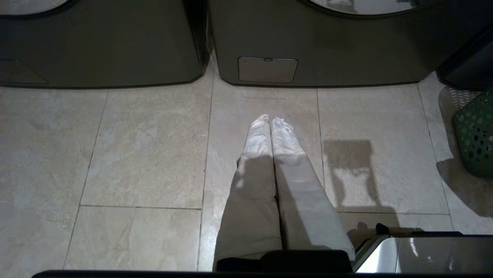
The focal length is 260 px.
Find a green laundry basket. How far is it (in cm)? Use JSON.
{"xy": [473, 118], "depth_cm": 67.6}
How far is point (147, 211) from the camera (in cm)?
68.5
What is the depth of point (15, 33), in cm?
57.7
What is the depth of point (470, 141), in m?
0.681
